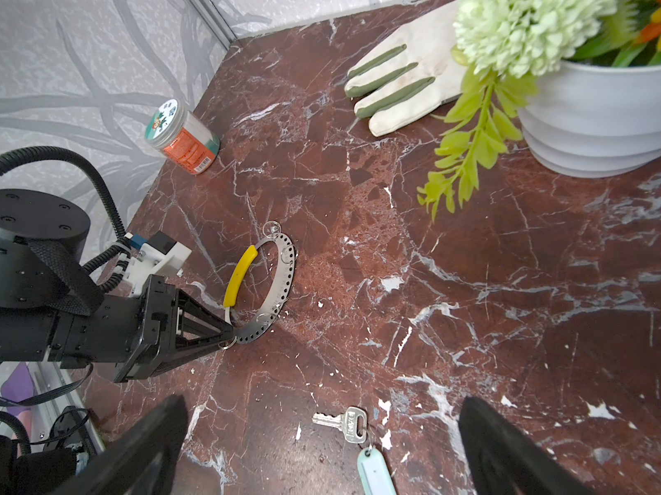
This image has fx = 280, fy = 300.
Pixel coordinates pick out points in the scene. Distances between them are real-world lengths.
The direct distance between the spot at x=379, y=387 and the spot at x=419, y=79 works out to 31.0 centimeters.
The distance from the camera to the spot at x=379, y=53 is 36.9 centimeters.
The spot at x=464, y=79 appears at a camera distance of 16.9 centimeters.
